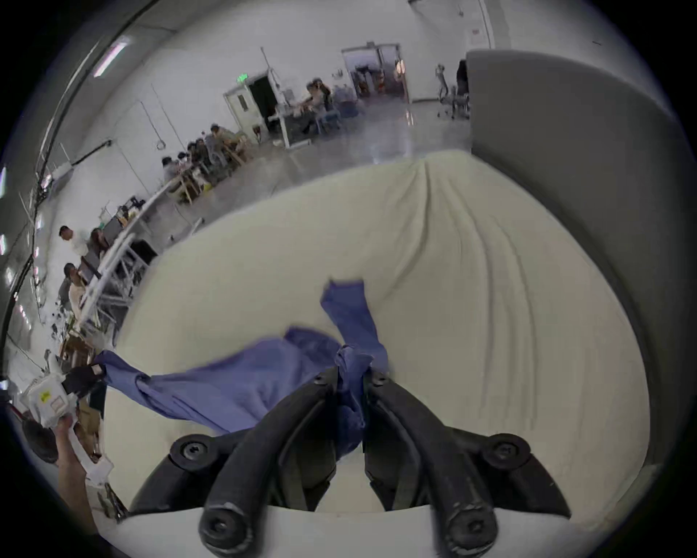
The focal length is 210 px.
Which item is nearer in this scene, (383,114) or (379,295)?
(379,295)

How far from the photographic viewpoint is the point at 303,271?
49.9 cm

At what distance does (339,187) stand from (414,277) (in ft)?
1.657

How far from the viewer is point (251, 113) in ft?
14.008

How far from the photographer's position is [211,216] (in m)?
2.358

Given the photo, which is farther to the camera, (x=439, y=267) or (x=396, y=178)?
(x=396, y=178)

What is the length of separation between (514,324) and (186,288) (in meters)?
0.956

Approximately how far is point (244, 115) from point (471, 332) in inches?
276.08

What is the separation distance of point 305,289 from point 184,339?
412 mm

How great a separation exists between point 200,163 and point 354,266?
4488mm

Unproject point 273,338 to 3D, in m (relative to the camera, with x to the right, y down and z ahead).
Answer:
(-0.156, 0.124, 0.400)

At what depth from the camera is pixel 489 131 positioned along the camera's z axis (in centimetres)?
55.3

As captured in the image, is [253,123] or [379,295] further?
[253,123]

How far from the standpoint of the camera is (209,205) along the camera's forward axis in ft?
9.005

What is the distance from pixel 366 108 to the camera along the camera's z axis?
4.611 metres

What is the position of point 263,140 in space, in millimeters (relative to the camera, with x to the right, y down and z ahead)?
(-2541, -4121, 4899)

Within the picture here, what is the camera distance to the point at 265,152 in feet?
12.848

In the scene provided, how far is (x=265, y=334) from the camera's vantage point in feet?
1.353

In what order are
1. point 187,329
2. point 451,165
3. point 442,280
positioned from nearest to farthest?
point 442,280
point 187,329
point 451,165

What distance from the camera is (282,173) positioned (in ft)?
8.219

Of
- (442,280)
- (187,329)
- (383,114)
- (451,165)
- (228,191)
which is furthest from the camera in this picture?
(383,114)

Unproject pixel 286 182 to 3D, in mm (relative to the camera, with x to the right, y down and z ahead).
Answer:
(-745, -1151, 2230)

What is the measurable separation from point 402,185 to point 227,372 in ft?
2.408
